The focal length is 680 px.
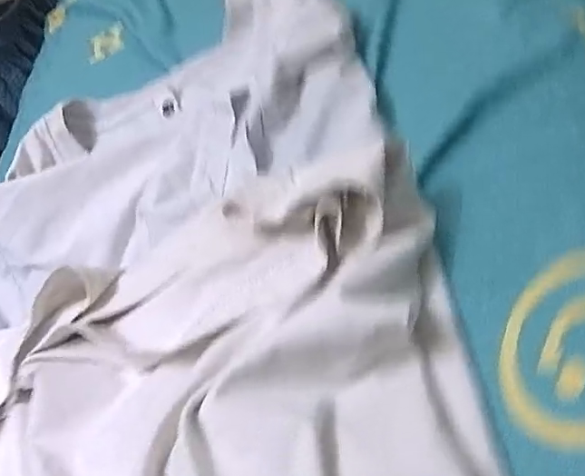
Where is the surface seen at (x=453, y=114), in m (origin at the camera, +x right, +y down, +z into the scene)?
(0.084, -0.065, 0.339)

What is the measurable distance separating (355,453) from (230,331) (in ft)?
0.26

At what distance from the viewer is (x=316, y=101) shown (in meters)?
0.36

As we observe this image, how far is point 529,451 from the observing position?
0.727 ft

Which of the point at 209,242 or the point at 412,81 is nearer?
the point at 209,242

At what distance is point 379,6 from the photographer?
0.43 meters

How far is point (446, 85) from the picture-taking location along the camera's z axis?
0.36 m

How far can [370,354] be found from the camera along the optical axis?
24.4cm

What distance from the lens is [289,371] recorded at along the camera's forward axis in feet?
0.81

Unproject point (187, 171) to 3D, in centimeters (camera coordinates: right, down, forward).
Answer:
(-5.9, -3.8, 38.0)

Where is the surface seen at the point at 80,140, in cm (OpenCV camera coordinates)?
(-15.7, -7.6, 48.8)

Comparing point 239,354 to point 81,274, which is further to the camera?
point 81,274

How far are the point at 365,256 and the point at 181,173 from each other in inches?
5.96

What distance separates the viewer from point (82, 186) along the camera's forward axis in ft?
1.33

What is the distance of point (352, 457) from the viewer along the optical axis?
228 mm

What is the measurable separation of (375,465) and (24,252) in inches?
10.80

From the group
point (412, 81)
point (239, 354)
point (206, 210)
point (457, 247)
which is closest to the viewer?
point (239, 354)

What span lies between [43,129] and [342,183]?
1.056 feet

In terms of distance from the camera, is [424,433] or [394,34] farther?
[394,34]

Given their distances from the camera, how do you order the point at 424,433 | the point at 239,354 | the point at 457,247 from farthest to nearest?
the point at 457,247 → the point at 239,354 → the point at 424,433

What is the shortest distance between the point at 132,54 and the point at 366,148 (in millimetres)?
392

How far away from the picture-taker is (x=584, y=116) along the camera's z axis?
0.32 metres

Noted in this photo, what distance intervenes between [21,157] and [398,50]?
0.948ft
